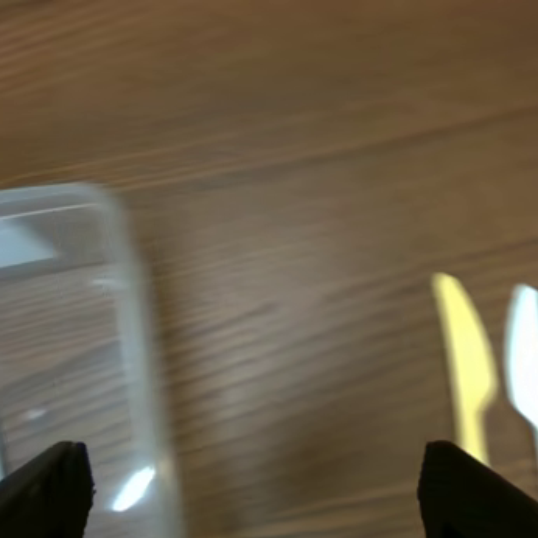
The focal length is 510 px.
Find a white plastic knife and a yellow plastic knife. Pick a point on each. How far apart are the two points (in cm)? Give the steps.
White plastic knife: at (534, 394), depth ≈ 29.1 cm
Yellow plastic knife: at (467, 344), depth ≈ 29.9 cm
Difference across the image ≈ 4.5 cm
Depth difference = 29.9 - 29.1 = 0.8 cm
Total distance = √(difference across the image² + depth difference²) = √(4.5² + 0.8²) = 4.6 cm
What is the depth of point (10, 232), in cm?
25.8
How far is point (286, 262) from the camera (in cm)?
31.5
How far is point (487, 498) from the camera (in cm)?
6.8
